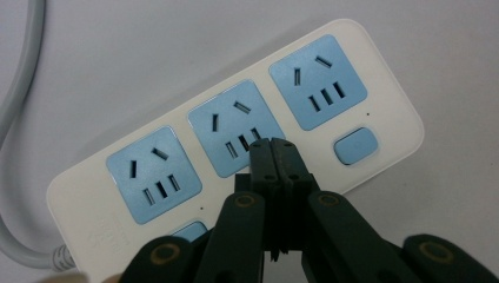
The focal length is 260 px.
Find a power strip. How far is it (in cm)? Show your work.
Position in the image: (319, 97)
Edges: (72, 252), (394, 76)
Apparent size = √((394 − 72)² + (252 − 76)²) = 367 px
Physical size ≈ 16.6 cm
Depth = focal length × physical size / apparent size = 260 × 16.6 / 367 = 11.8 cm
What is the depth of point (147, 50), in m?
0.15
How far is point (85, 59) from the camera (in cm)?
14.9
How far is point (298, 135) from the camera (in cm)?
11.4
